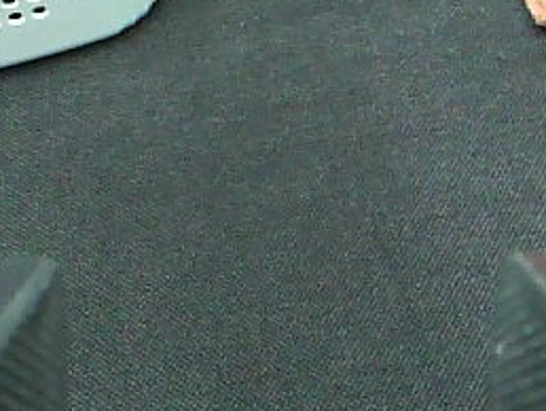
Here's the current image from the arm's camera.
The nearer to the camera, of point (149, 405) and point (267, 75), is point (149, 405).
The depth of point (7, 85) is 46.2 cm.
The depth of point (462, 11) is 47.0 cm.
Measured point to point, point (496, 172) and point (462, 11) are 8.8 cm apart.
